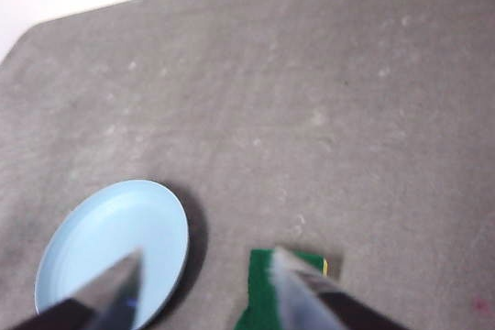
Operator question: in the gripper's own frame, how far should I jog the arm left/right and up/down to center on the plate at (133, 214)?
It's 0.092 m to the left and 0.150 m down.

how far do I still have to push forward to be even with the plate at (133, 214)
0.343 m from the fingertips.

